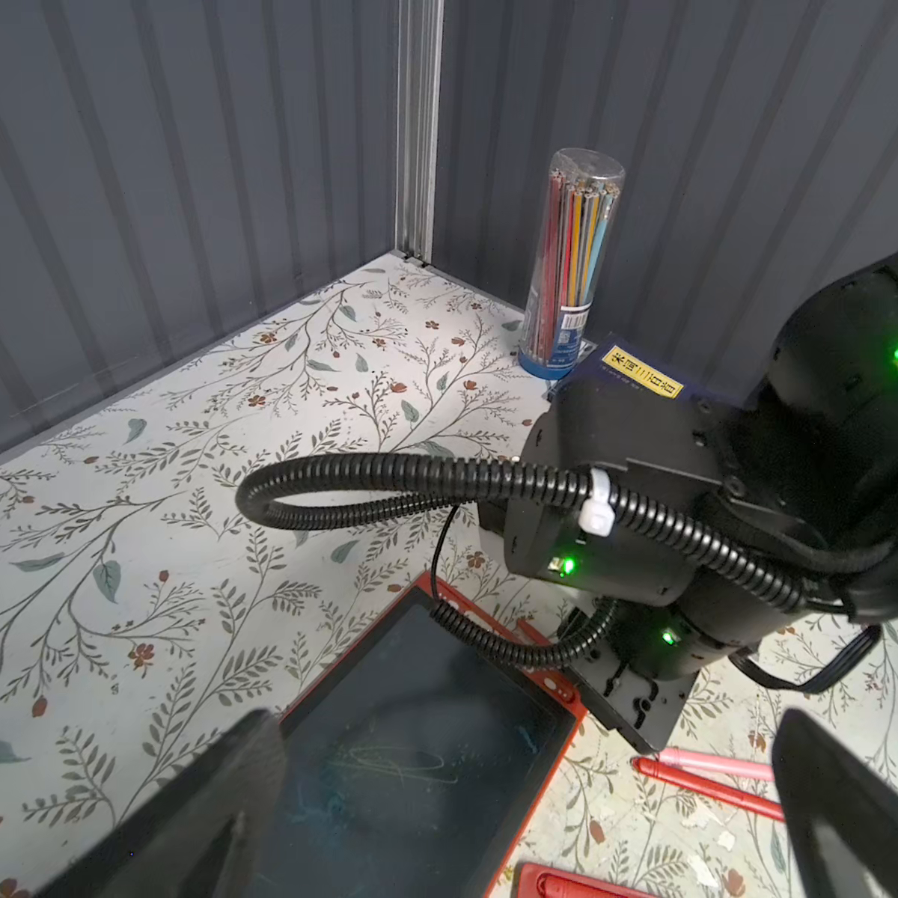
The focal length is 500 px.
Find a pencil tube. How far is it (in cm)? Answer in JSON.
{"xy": [586, 176], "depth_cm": 43.9}
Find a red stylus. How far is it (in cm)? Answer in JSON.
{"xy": [681, 774], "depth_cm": 30.8}
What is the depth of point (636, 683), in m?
0.237
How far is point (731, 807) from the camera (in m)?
0.305
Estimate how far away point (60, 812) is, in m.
0.246
